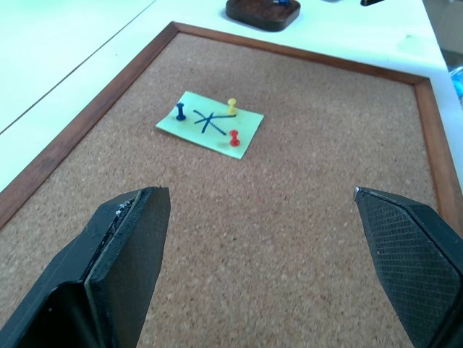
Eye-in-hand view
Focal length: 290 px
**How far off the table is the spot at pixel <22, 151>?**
Relative to the table, the height of the spot at pixel <22, 151> is 0.0 centimetres.

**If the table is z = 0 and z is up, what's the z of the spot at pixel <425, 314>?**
Measured up from the table, the spot at pixel <425, 314> is at 9.0 centimetres.

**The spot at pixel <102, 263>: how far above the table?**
The spot at pixel <102, 263> is 9.9 centimetres above the table.

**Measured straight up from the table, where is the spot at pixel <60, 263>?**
Measured up from the table, the spot at pixel <60, 263> is at 9.9 centimetres.

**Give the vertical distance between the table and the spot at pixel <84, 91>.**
Relative to the table, the height of the spot at pixel <84, 91> is 0.0 centimetres.

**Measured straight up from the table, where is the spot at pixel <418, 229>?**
Measured up from the table, the spot at pixel <418, 229> is at 10.0 centimetres.

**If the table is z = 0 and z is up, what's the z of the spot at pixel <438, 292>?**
The spot at pixel <438, 292> is 9.7 centimetres above the table.

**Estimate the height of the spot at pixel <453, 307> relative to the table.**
Relative to the table, the height of the spot at pixel <453, 307> is 9.9 centimetres.

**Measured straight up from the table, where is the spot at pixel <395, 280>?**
The spot at pixel <395, 280> is 8.2 centimetres above the table.

